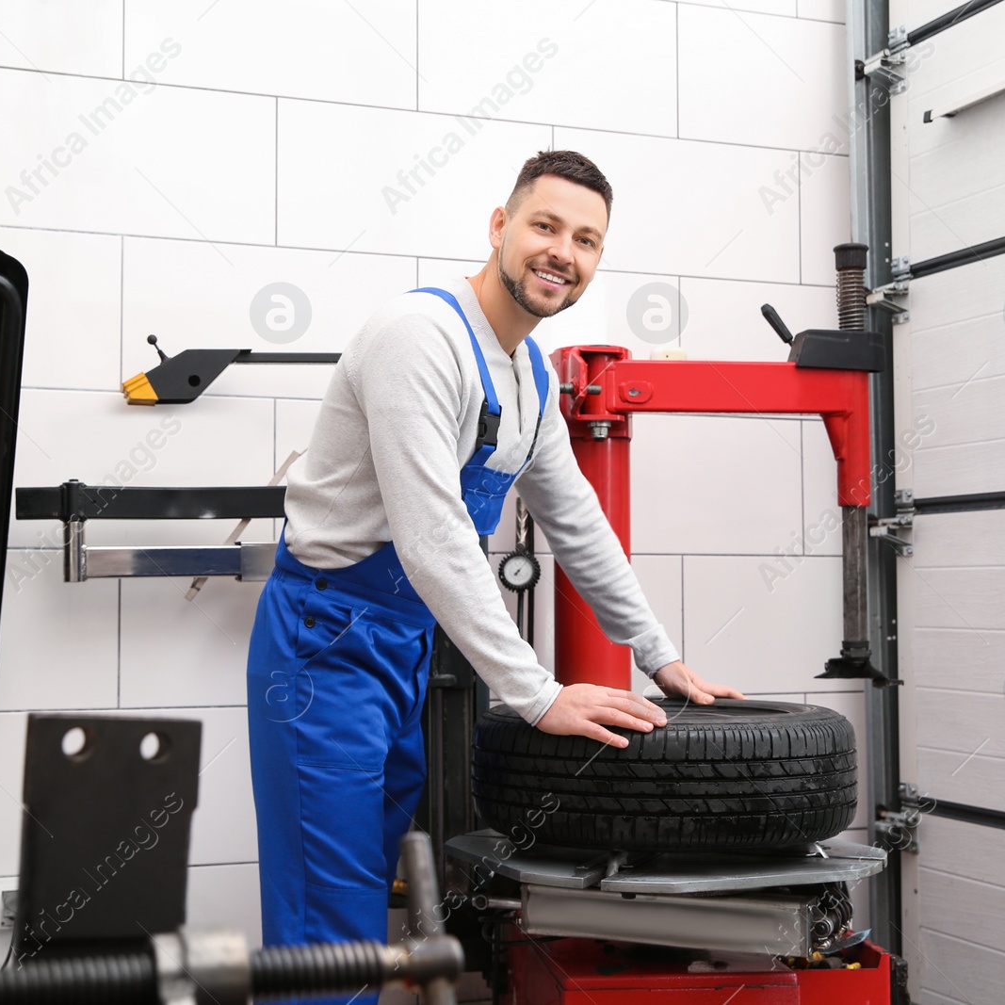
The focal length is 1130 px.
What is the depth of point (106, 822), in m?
0.550
